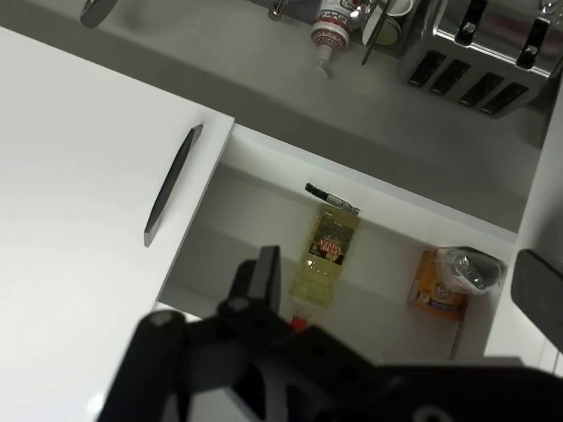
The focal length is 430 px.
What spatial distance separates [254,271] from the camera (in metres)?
0.14

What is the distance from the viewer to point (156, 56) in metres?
0.99

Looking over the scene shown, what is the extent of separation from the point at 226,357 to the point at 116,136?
1.857 feet

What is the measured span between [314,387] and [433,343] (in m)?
0.88

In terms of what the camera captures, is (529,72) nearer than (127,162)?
No

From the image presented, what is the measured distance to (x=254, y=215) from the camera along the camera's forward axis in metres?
0.90

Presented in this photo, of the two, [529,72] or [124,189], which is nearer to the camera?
[124,189]

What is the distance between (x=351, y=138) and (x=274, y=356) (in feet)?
2.99

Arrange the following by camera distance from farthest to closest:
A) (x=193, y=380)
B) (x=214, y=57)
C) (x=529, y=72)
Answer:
(x=214, y=57) > (x=529, y=72) > (x=193, y=380)

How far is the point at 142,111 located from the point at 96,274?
0.23 metres

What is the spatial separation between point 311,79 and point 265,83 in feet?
0.34

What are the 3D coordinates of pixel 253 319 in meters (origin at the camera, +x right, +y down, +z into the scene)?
(-0.007, 0.028, 0.111)

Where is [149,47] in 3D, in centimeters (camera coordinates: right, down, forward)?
(-29.6, -37.1, 99.8)

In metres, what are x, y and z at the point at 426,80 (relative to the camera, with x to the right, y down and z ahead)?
(0.302, -0.274, 0.879)

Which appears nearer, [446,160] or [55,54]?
[55,54]

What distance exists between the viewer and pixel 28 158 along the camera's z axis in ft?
2.01

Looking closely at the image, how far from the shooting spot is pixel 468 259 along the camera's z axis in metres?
0.71

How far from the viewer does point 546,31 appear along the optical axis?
0.72 meters

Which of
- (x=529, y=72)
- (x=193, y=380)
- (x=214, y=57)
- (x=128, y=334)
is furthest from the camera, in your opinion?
(x=214, y=57)

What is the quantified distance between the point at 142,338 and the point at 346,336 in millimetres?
828

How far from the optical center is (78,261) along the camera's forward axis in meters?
0.59

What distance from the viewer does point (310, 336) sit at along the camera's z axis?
0.313ft

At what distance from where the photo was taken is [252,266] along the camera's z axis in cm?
14.2
